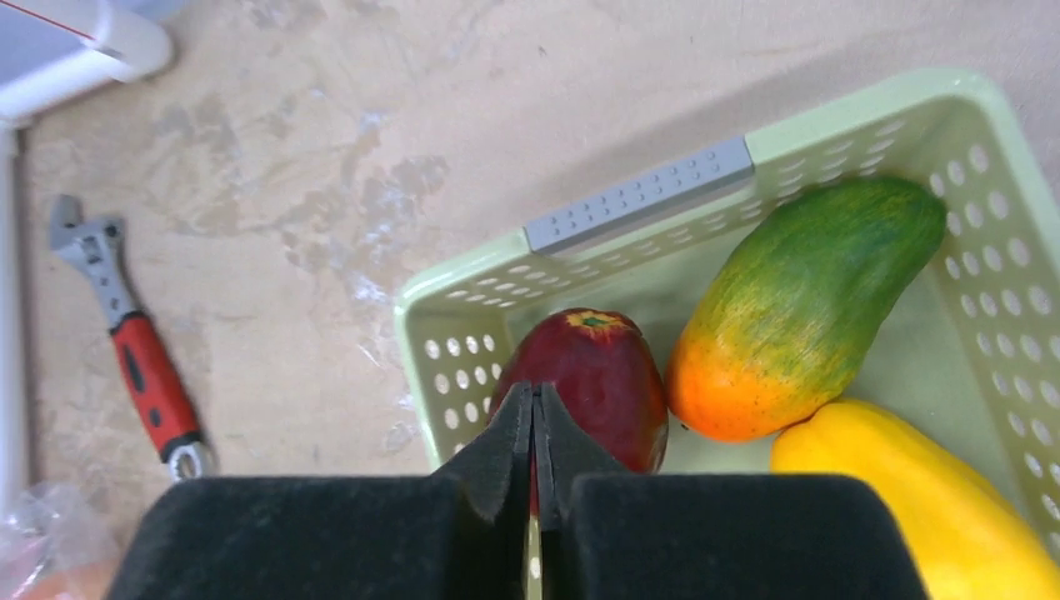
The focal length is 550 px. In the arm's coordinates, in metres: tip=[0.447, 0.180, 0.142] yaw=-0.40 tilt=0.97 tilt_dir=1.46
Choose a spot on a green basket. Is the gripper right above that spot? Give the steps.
Green basket: pixel (624, 253)
Going straight down, the gripper lands at: (591, 392)
Offset right in the picture: about 0.005 m
Offset up in the picture: about 0.057 m
Picture right, in the arm's axes = (cos(yaw), sin(yaw)) = (cos(-0.40), sin(-0.40)) = (0.921, -0.389)
Picture up, in the arm's axes = (-sin(yaw), cos(yaw)) = (0.389, 0.921)
Move = offset right * picture right + offset up * picture up = 0.005 * (0.921, -0.389) + 0.057 * (0.389, 0.921) = (0.027, 0.051) m
New position = tip + move = (0.447, 0.180) + (0.027, 0.051) = (0.474, 0.231) m
Length of the move = sqrt(0.027^2 + 0.051^2) = 0.058 m
Lined up (within 0.02 m)? 0.058 >= 0.02, so no
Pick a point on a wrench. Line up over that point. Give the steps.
Wrench: pixel (83, 240)
Going straight down, the gripper lands at: (591, 392)
Offset right in the picture: about -0.409 m
Offset up in the picture: about 0.100 m
Picture right, in the arm's axes = (cos(yaw), sin(yaw)) = (cos(-0.40), sin(-0.40)) = (0.921, -0.389)
Picture up, in the arm's axes = (-sin(yaw), cos(yaw)) = (0.389, 0.921)
Move = offset right * picture right + offset up * picture up = -0.409 * (0.921, -0.389) + 0.100 * (0.389, 0.921) = (-0.338, 0.251) m
New position = tip + move = (0.447, 0.180) + (-0.338, 0.251) = (0.109, 0.431) m
Length of the move = sqrt((-0.338)^2 + 0.251^2) = 0.421 m
Lined up before moving (within 0.02 m)? 0.421 >= 0.02, so no
